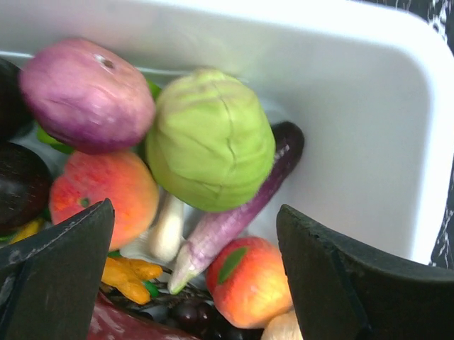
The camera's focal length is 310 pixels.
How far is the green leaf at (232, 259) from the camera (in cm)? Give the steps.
True size ≈ 3.4 cm
Edge pixels: (217, 281), (242, 246)
Size in the image = √((242 − 217)² + (281 − 246)²) = 43 px
Depth = focal length × true size / size in the image = 310 × 3.4 / 43 = 24.5 cm
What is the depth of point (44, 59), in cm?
15.6
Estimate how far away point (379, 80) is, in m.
0.168
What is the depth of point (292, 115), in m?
0.259
